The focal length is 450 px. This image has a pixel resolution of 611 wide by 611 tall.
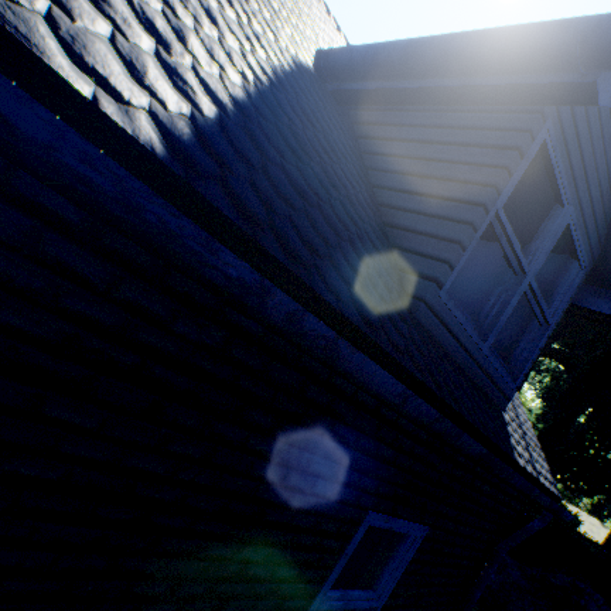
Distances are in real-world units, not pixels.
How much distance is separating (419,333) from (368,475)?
39.4 inches

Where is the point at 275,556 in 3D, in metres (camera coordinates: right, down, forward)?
(-0.18, 1.47, 2.52)

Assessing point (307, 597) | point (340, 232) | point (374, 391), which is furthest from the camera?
point (307, 597)

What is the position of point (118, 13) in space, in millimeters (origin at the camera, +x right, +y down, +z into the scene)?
(-555, -870, 1565)

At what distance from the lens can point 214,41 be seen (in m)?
2.21

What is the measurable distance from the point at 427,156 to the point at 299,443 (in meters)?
2.50

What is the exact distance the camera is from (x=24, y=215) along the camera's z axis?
1.42 meters

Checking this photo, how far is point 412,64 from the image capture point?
3.24m

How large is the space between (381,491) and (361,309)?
5.14 feet

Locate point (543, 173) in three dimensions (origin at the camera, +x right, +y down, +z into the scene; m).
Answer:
(2.48, -1.36, 4.66)

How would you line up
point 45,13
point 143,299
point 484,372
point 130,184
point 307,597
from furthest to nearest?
1. point 484,372
2. point 307,597
3. point 143,299
4. point 45,13
5. point 130,184

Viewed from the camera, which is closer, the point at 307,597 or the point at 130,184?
the point at 130,184

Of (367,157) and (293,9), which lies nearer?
(367,157)

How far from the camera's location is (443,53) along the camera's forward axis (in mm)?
3014

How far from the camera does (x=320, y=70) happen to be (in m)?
4.00

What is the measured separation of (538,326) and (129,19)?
4140mm

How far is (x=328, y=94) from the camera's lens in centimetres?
417

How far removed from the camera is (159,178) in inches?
54.5

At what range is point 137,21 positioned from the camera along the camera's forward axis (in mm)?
1652

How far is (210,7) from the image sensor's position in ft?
7.90

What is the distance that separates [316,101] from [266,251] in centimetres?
234

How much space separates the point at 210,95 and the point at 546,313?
3657 mm

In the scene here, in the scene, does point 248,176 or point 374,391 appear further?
point 374,391
